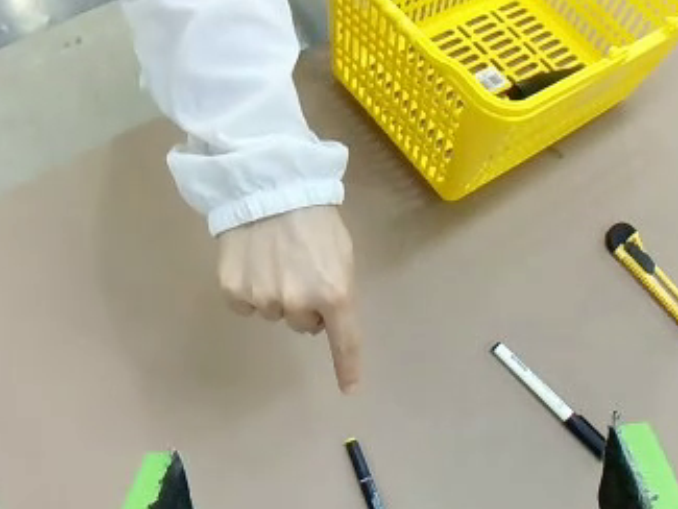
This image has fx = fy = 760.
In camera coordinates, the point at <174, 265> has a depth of 24.8 inches.
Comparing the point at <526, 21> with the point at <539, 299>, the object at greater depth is the point at <526, 21>.
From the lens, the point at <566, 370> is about 24.9 inches away.
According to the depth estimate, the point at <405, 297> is 25.4 inches from the camera.
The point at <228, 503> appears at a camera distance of 21.5 inches.
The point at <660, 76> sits 32.2 inches from the camera.
